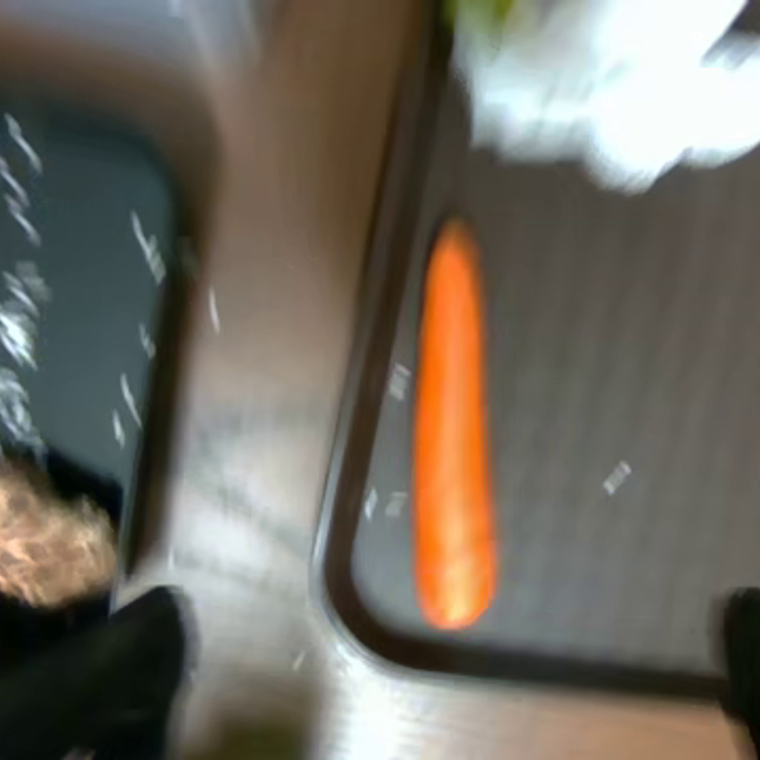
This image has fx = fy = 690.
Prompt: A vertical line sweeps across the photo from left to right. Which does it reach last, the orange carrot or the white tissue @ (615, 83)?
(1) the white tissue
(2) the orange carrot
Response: 1

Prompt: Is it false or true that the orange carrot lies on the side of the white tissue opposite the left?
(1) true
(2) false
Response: 2

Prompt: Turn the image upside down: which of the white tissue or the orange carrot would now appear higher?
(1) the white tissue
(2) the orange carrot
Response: 2

